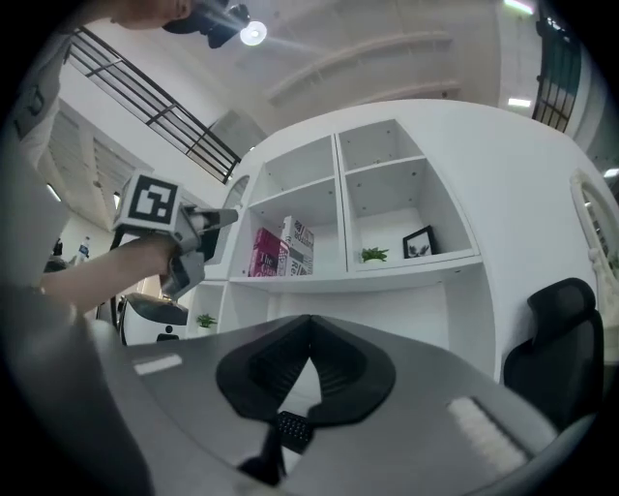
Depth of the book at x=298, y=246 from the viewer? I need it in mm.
around 555 millimetres
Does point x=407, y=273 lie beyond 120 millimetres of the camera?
yes
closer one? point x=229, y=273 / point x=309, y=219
point x=229, y=273
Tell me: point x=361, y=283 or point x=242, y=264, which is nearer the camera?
point x=361, y=283
